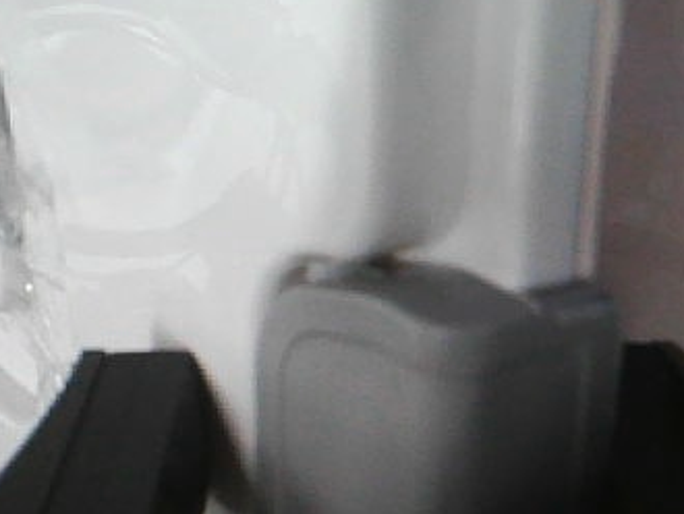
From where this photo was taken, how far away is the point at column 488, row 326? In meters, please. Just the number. 0.081
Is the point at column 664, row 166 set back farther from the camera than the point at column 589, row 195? Yes
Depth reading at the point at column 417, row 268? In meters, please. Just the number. 0.090
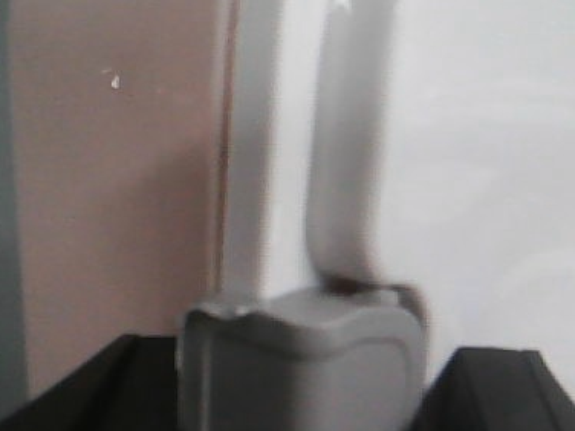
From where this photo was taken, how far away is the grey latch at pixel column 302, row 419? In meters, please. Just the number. 0.089
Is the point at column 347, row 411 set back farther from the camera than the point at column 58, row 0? No
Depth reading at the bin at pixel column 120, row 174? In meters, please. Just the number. 0.113
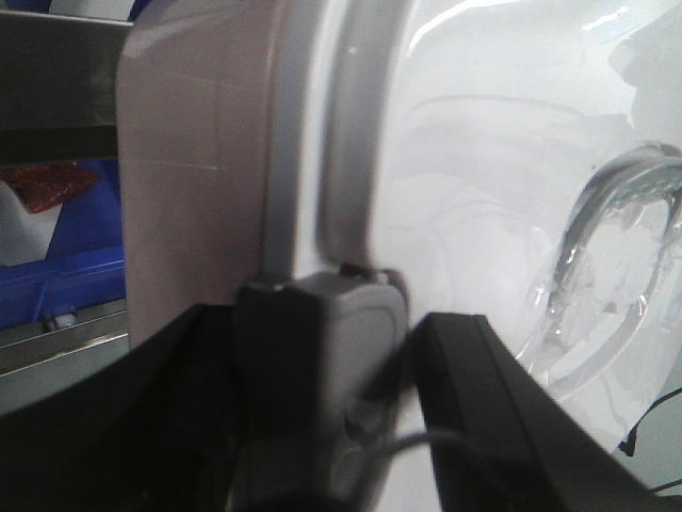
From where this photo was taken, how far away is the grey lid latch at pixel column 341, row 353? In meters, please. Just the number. 0.090
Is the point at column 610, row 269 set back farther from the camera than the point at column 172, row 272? Yes
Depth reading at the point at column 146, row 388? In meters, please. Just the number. 0.077
